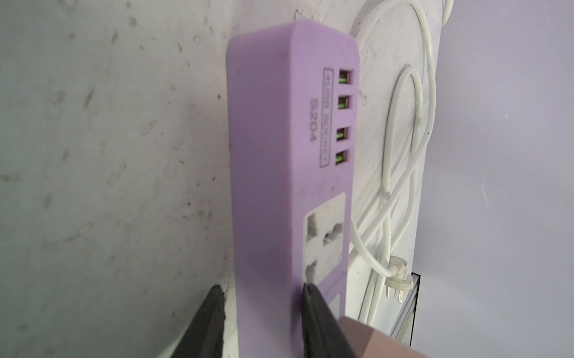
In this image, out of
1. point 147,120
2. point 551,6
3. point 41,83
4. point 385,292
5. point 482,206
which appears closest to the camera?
point 41,83

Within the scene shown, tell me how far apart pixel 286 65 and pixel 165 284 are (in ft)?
0.26

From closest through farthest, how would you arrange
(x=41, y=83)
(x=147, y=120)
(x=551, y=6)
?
(x=41, y=83)
(x=147, y=120)
(x=551, y=6)

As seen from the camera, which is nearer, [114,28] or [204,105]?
[114,28]

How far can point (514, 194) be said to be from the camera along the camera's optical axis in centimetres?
43.0

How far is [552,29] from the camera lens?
0.36 meters

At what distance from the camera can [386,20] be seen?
0.670ft

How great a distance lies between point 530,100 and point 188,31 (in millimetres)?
506

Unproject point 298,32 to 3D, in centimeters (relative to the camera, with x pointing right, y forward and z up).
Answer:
(0.3, 7.2, 4.2)

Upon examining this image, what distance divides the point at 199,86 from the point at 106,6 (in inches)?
1.24

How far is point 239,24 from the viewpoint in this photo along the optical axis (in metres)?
0.09

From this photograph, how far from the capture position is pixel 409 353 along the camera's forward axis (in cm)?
9.7

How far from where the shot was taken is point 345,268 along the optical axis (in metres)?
0.13

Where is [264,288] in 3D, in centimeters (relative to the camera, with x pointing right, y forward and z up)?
(-1.0, 10.0, -4.0)

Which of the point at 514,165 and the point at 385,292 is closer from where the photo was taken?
the point at 385,292

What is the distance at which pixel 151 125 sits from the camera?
0.07 m

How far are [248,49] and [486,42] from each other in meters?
0.47

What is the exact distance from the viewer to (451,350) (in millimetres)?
552

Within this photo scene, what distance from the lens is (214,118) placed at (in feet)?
0.29

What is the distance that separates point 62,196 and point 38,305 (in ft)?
0.09

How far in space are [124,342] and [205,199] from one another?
49 mm

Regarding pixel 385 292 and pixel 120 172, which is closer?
pixel 120 172

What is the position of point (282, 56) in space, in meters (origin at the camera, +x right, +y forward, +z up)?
(-0.002, 0.073, 0.035)
